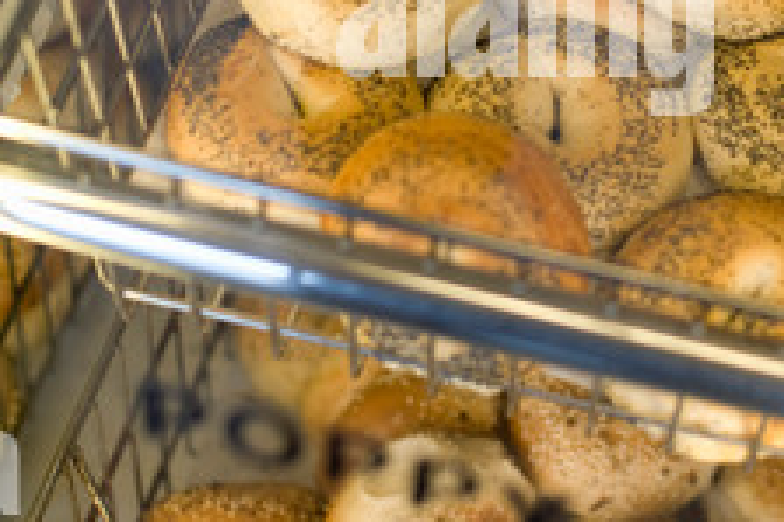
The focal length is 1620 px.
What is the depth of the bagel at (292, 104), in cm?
98.3
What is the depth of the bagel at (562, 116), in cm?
100.3
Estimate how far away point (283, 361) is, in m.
1.240
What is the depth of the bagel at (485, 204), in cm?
87.1
